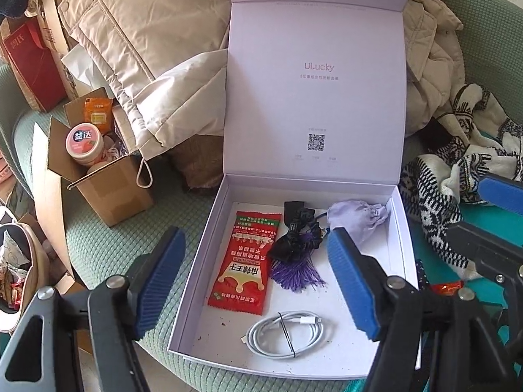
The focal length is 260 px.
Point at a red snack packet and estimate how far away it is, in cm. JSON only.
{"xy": [240, 285], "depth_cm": 26.7}
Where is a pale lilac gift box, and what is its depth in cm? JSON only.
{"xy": [315, 85], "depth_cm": 29.9}
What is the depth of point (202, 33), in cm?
31.8
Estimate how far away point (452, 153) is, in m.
0.36
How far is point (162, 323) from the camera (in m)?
0.24
